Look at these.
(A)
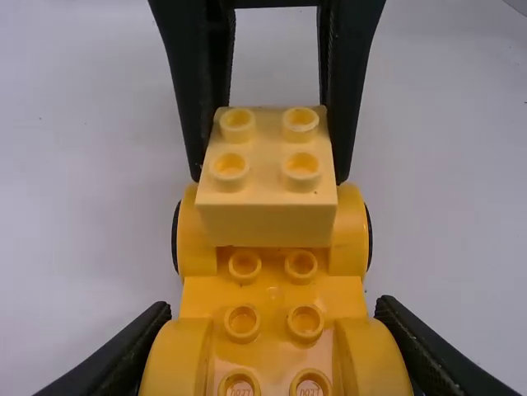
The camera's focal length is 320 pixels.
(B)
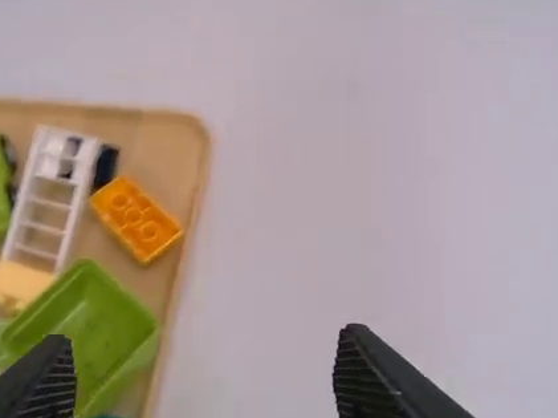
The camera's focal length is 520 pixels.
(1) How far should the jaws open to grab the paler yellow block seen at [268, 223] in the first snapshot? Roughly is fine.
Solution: The paler yellow block seen at [268, 223] in the first snapshot measures 3 cm across.
